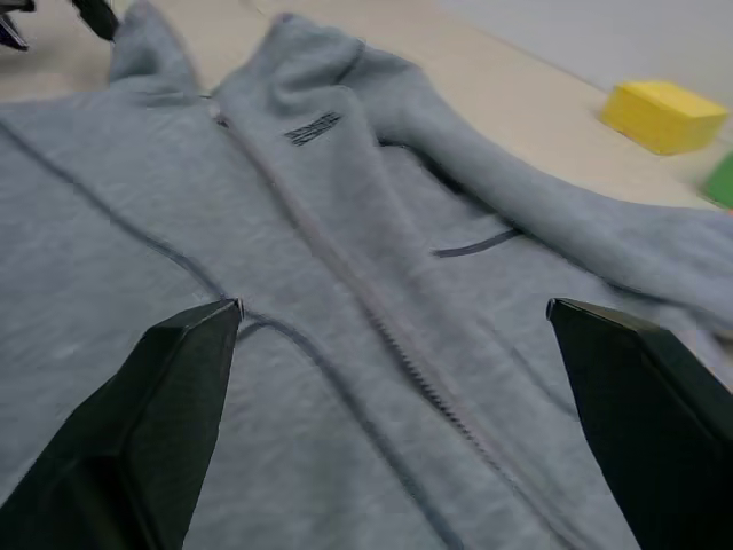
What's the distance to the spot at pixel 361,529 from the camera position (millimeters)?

146 millimeters.

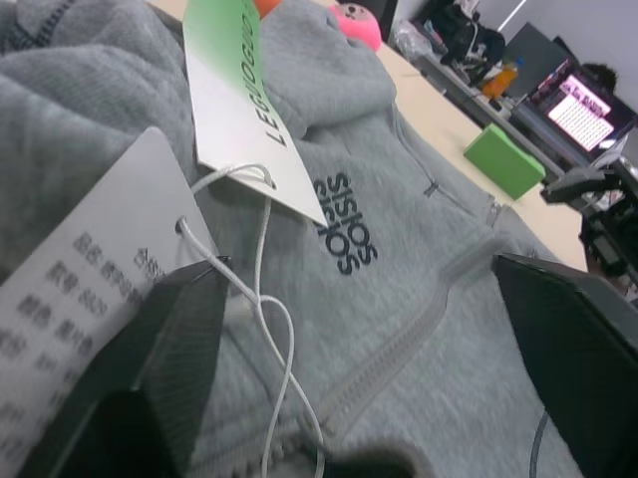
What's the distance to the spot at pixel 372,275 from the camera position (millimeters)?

160 millimeters.

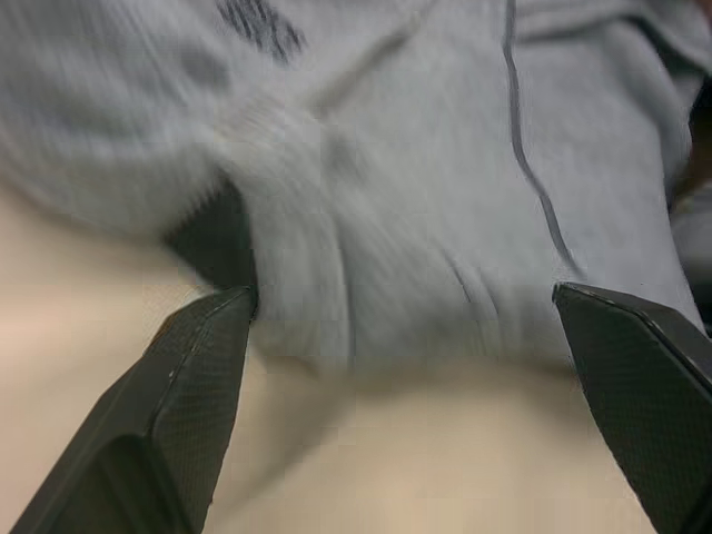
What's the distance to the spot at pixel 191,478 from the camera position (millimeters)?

67 millimeters.

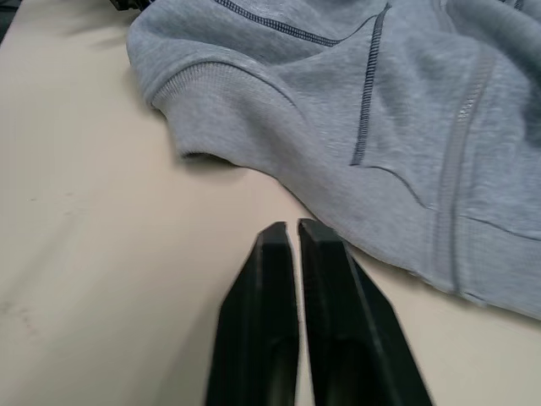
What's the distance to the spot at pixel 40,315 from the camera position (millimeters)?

121 millimeters.

